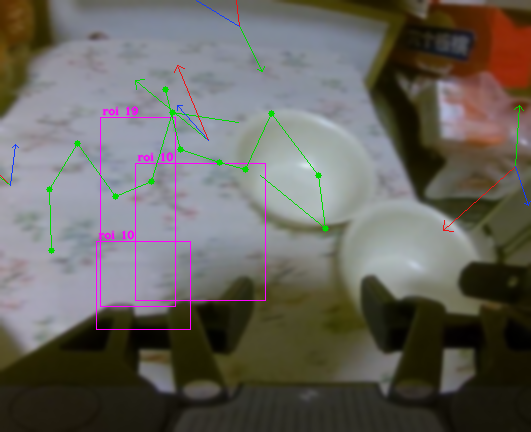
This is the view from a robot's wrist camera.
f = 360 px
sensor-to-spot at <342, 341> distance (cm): 24.1
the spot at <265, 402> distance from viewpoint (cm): 5.7
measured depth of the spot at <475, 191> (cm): 61.9
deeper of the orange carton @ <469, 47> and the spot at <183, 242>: orange carton @ <469, 47>
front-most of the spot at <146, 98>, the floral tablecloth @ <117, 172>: floral tablecloth @ <117, 172>
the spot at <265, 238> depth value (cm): 27.7
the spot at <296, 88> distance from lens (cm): 40.0
